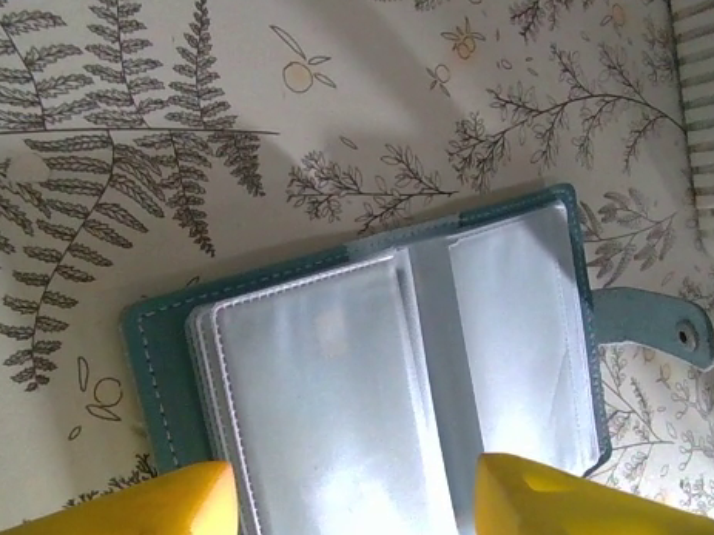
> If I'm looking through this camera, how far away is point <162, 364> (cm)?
Close to 12 cm.
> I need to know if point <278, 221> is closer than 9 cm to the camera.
No
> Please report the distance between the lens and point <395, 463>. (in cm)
The depth is 16 cm.
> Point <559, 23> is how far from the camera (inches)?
9 in.
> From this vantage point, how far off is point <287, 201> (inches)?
It's 6 in away.
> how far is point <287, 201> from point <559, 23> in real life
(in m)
About 0.13 m, straight-line.
